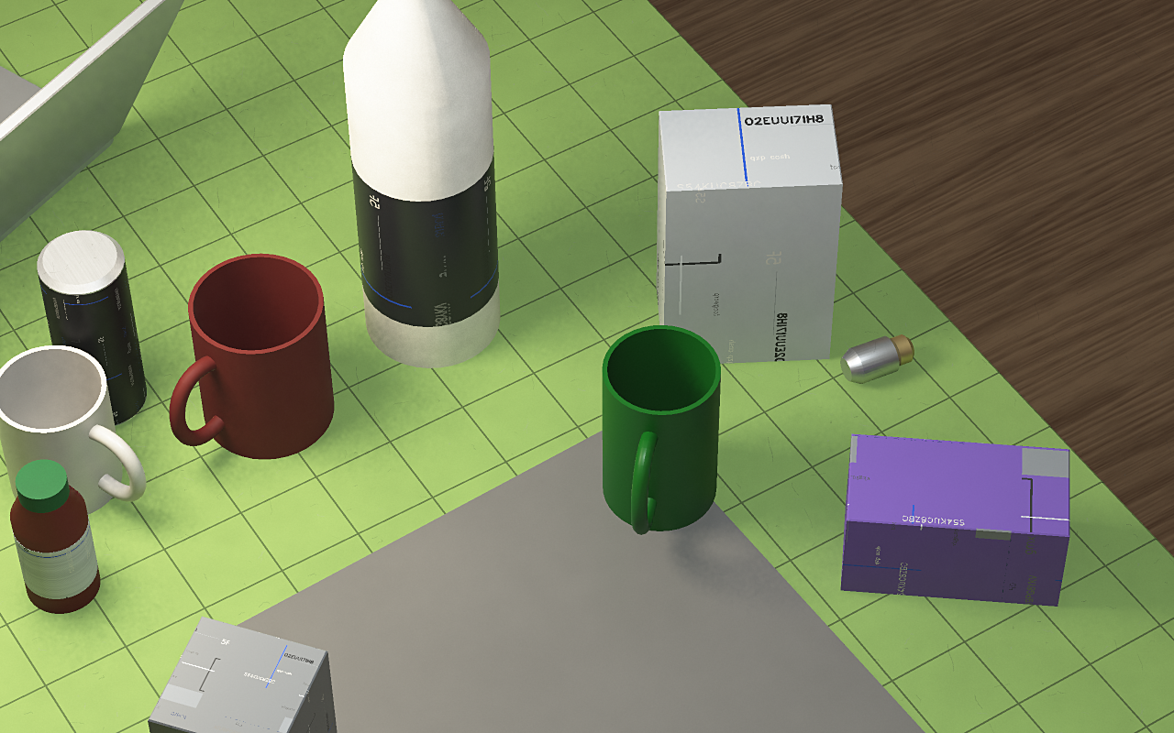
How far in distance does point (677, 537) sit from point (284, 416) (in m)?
0.254

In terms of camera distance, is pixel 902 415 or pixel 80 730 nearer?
pixel 80 730

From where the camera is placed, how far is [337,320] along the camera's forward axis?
6.920 ft

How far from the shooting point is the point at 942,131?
3.354 metres

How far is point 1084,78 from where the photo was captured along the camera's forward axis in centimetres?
340.4

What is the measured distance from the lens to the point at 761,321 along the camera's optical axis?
2.052 metres

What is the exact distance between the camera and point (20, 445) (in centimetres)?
195.3

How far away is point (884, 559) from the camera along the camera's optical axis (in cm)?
193.5

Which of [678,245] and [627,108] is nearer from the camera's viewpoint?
[678,245]

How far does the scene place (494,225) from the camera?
2.031 m

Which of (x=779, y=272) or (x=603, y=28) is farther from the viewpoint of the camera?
(x=603, y=28)

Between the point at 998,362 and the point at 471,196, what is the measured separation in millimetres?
1262

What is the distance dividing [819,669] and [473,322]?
0.328m

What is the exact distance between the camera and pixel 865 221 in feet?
10.732

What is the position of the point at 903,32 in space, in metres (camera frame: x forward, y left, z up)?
(3.452, -0.338, 0.357)

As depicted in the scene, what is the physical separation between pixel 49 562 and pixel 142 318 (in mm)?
246

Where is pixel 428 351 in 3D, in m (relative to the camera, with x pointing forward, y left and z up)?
(2.069, 0.101, 0.010)

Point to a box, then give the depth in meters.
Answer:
(956, 519), 1.909 meters
